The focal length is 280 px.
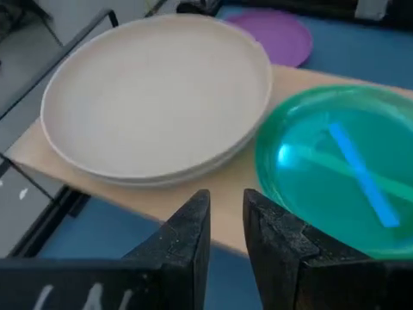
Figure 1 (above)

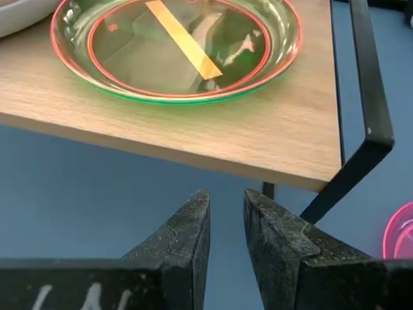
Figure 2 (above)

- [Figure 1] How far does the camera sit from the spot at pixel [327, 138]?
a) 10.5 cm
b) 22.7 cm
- b) 22.7 cm
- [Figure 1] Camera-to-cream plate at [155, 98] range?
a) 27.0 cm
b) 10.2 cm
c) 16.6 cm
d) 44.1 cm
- a) 27.0 cm
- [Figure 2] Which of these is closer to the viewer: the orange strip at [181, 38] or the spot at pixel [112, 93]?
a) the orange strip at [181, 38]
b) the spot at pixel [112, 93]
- b) the spot at pixel [112, 93]
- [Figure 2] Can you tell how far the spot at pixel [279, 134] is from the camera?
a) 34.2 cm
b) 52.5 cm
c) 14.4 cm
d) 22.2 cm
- c) 14.4 cm
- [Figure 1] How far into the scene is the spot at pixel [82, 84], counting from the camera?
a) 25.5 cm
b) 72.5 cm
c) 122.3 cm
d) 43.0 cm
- a) 25.5 cm
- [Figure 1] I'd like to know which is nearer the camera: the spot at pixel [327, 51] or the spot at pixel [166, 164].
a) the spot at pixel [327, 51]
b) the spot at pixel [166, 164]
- b) the spot at pixel [166, 164]
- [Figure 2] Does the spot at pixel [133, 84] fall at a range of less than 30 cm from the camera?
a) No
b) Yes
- b) Yes
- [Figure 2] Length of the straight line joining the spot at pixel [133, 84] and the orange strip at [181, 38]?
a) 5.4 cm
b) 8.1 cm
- a) 5.4 cm
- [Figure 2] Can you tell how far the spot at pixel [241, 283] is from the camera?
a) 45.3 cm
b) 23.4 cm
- b) 23.4 cm
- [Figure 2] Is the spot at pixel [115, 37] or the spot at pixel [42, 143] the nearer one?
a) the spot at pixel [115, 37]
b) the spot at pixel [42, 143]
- a) the spot at pixel [115, 37]
